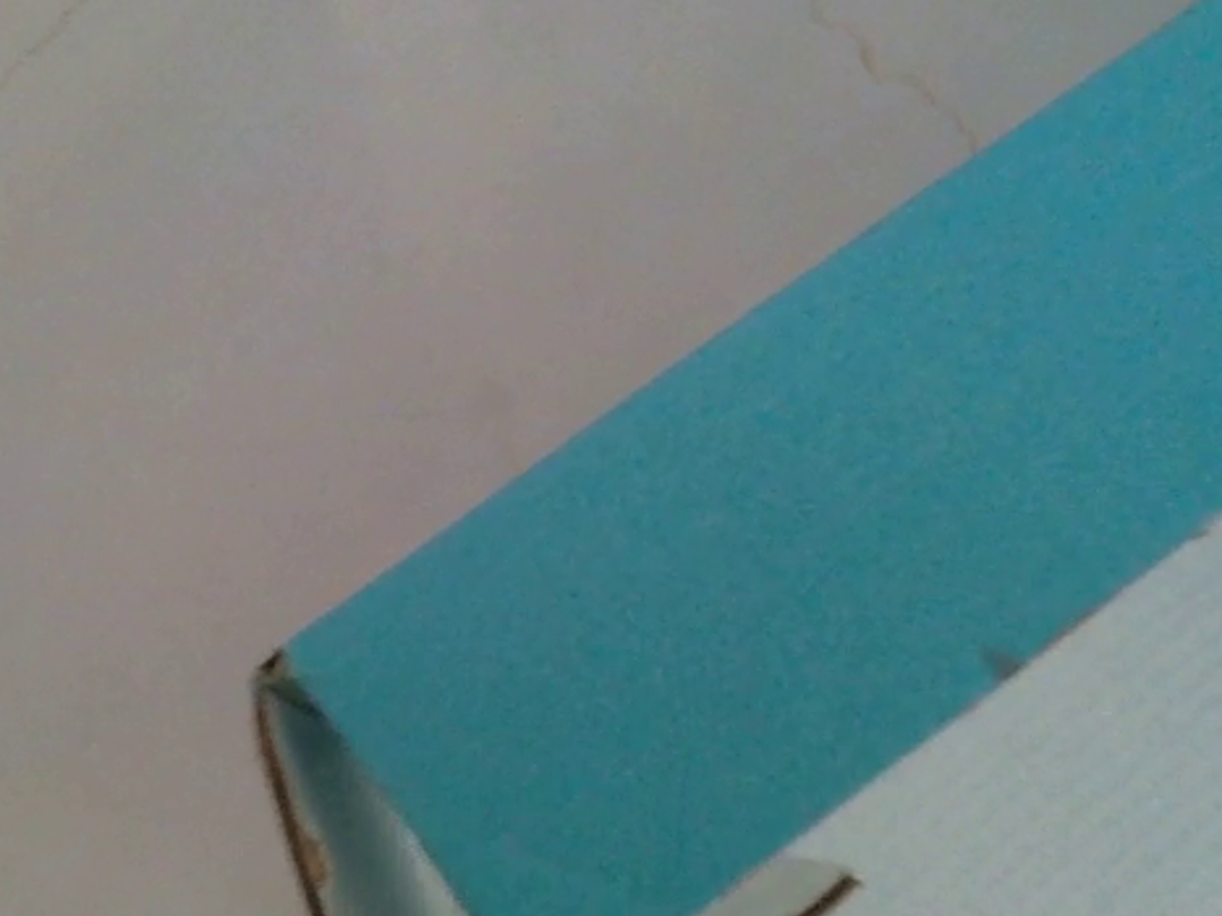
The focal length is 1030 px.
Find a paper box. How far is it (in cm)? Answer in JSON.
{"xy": [550, 752], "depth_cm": 5.7}
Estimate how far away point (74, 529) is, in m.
0.22
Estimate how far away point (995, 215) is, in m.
0.07
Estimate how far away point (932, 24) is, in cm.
23.0
